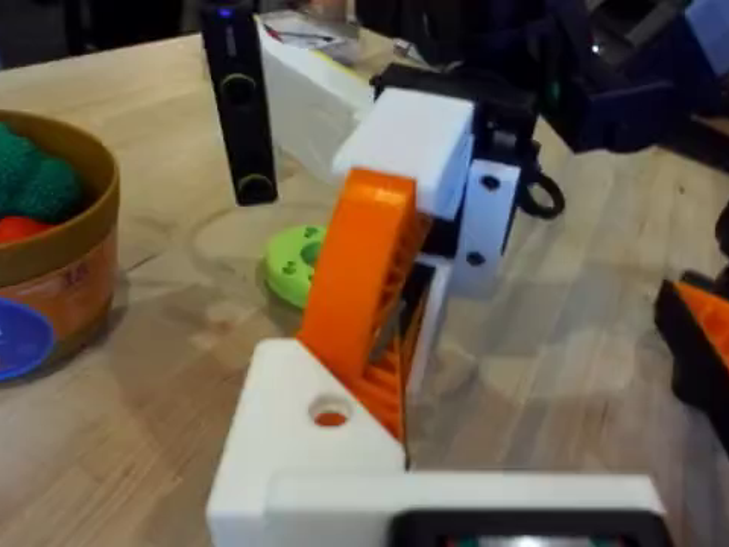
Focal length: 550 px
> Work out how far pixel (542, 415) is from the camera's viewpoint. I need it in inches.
15 inches
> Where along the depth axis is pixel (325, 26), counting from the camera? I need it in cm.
84 centimeters
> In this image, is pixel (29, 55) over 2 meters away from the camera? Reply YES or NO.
YES
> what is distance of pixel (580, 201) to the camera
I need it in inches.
26 inches
